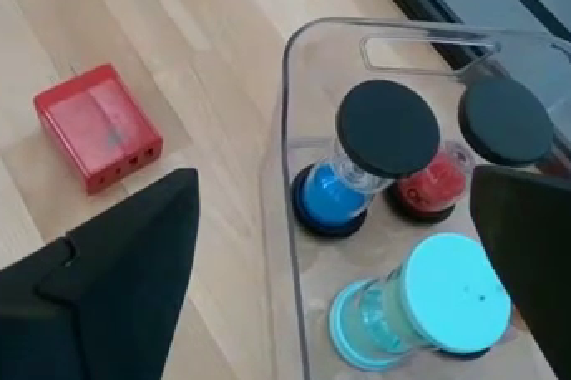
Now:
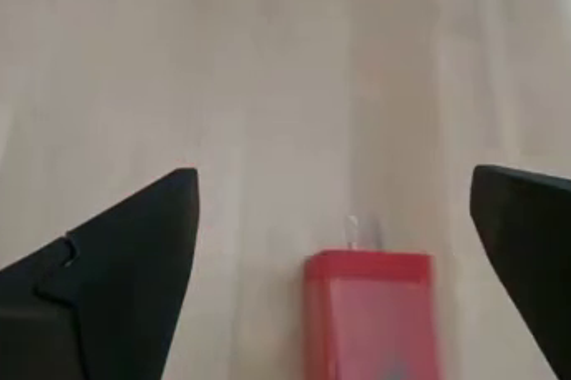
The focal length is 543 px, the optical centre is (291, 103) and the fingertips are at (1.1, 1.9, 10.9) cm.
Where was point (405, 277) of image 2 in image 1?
[97, 82]
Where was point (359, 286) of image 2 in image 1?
[66, 102]
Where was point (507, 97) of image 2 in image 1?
out of view
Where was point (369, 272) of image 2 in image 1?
[69, 91]
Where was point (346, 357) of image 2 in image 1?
[76, 142]
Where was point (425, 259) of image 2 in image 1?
[107, 66]
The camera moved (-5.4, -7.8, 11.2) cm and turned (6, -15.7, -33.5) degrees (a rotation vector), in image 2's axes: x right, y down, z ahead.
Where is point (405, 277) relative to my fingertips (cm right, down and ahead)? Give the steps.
Same point in image 1: (97, 82)
Lens distortion: small
Without the rotation = (97, 82) rotated by (-6, 15.7, 33.5) degrees = (271, 79)
Disparity in y = 79 - 277 = -198 px
Pixels from centre = 79 - 103 = -24 px
Depth = (focal length · move down - pixels from centre · move ahead) / disparity = (543 · (-7.8) - (-24) · 11.2) / (-198) = (-4235.4 - (-268.8)) / (-198) = -3966.6 / (-198) = 20.0 cm
Right of the camera = (x - centre x) · depth / focal length = (405 - 291) · 20.0 / 543 = 4.2 cm
Down from the camera = (y - centre y) · depth / focal length = (277 - 103) · 20.0 / 543 = 6.4 cm
Offset = (right, down, depth) - fingertips = (4.2, 6.4, 20.0) - (1.1, 1.9, 10.9) = (3.1, 4.5, 9.1) cm
Would the fingertips close on that exact spot? no
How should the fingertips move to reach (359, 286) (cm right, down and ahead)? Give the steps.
Same point in image 1: (66, 102)
Lens distortion: small
Without the rotation = (66, 102) rotated by (-6, 15.7, 33.5) degrees = (238, 80)
Disparity in y = 80 - 286 = -206 px
Pixels from centre = 80 - 103 = -23 px
Depth = (focal length · move down - pixels from centre · move ahead) / disparity = (543 · (-7.8) - (-23) · 11.2) / (-206) = (-4235.4 - (-257.6)) / (-206) = -3977.8 / (-206) = 19.3 cm
Right of the camera = (x - centre x) · depth / focal length = (359 - 291) · 19.3 / 543 = 2.4 cm
Down from the camera = (y - centre y) · depth / focal length = (286 - 103) · 19.3 / 543 = 6.5 cm
Offset = (right, down, depth) - fingertips = (2.4, 6.5, 19.3) - (1.1, 1.9, 10.9) = (1.3, 4.6, 8.4) cm
Would the fingertips close on that exact spot? no
